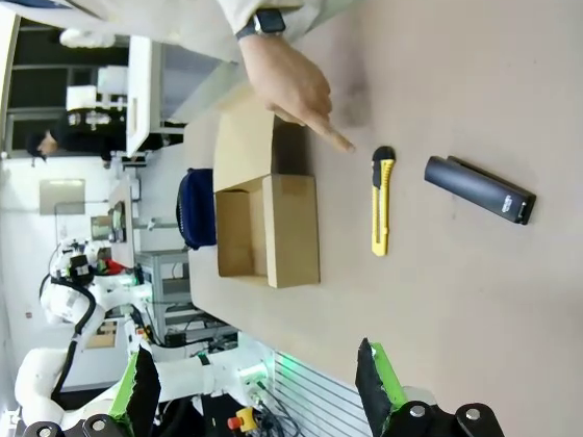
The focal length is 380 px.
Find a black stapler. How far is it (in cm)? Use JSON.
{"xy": [480, 188], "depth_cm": 31.9}
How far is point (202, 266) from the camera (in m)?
1.16
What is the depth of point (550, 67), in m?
0.25
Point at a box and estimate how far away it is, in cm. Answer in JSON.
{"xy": [269, 229], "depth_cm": 60.1}
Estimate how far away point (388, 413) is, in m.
0.10
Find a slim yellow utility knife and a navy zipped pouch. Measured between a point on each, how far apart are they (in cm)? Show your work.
Slim yellow utility knife: pixel (381, 203), depth ≈ 48.7 cm
Navy zipped pouch: pixel (195, 207), depth ≈ 97.3 cm
Offset across the image ≈ 32.1 cm
Depth offset = 97.3 - 48.7 = 48.6 cm
Straight-line distance = sqrt(offset across the image^2 + depth offset^2) = sqrt(32.1^2 + 48.6^2) = 58.2 cm
